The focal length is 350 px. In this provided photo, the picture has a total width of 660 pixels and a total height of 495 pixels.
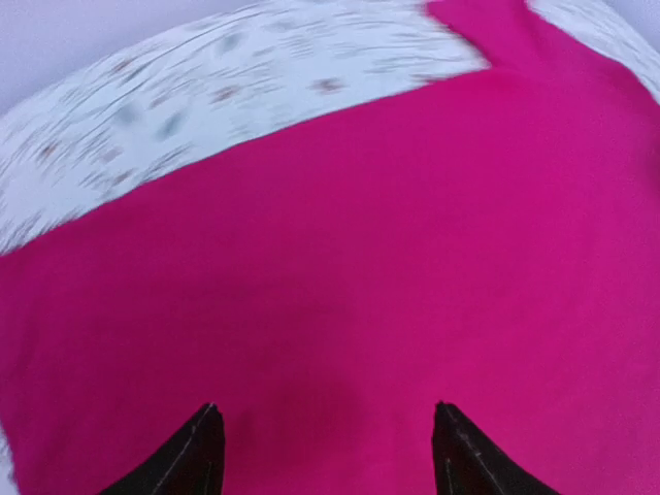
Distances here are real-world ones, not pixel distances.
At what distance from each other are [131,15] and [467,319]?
355mm

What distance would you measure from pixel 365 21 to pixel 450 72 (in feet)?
0.309

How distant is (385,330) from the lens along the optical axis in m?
0.167

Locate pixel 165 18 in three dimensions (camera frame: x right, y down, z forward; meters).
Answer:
(-0.152, -0.212, 0.260)

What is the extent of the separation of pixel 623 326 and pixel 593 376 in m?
0.046

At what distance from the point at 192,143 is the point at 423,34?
22.2 cm

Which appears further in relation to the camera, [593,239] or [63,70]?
[63,70]

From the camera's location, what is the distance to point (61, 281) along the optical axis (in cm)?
16.6

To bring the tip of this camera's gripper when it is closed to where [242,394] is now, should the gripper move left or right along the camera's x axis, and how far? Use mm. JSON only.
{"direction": "left", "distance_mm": 40}

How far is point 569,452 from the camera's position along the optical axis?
14.0cm

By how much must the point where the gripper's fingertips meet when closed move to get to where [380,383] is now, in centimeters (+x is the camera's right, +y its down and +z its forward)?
(2.5, 1.4, 6.3)

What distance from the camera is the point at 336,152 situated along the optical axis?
20.8cm

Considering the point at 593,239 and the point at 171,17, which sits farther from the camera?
the point at 171,17

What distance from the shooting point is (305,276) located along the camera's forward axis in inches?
6.92

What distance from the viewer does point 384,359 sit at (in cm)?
16.1

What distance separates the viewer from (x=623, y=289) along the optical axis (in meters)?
0.181

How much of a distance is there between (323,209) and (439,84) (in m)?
0.144

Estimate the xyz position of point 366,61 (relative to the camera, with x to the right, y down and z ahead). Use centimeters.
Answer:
(3.1, -14.1, 24.8)

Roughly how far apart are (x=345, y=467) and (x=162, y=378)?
0.097 m

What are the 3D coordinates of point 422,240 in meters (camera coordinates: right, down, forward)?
(0.052, -0.001, 0.187)

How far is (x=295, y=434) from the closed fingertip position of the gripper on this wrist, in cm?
6.4

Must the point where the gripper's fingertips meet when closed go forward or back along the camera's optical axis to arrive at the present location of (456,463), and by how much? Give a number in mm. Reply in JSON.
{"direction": "back", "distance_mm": 21}

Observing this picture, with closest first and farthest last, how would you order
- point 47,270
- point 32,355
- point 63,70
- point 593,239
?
point 32,355 < point 47,270 < point 593,239 < point 63,70

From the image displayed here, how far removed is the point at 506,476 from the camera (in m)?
0.054

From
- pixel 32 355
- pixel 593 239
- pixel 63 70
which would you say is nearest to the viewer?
pixel 32 355

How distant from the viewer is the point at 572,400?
15.3 centimetres

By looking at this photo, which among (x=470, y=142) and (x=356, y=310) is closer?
(x=356, y=310)
